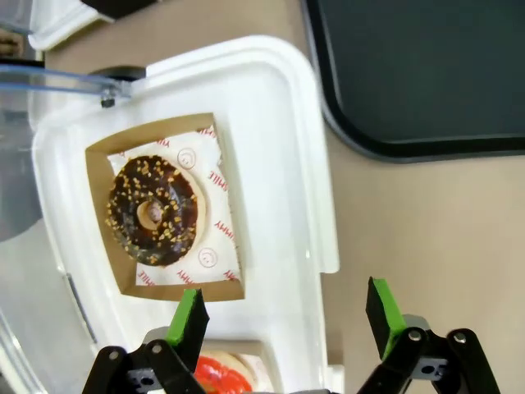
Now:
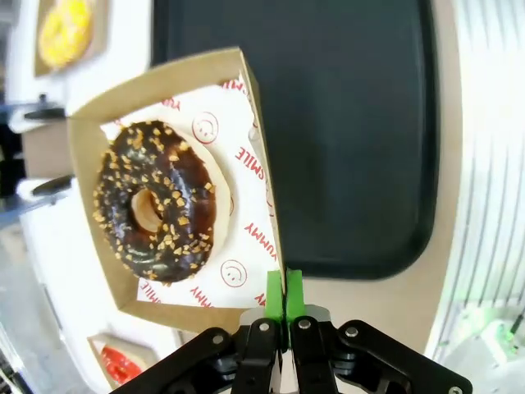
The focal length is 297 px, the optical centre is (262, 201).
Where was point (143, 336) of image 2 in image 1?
[245, 322]
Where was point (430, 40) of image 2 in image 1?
out of view
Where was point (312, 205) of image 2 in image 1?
[490, 69]
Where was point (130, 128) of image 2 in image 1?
moved
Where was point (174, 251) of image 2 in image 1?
moved
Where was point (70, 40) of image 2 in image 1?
out of view
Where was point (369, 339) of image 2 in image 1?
on the gripper
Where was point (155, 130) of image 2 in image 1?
moved
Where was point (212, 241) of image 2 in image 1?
moved
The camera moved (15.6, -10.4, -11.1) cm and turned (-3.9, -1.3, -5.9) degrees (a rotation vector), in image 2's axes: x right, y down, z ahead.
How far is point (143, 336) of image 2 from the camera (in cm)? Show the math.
Match in image 1: (245, 322)
Lens distortion: too large to triangulate
Depth by eye ~ 38.6 cm
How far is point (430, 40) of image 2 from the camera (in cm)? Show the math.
Match in image 1: out of view, so can't triangulate
Depth by eye ~ 20.6 cm
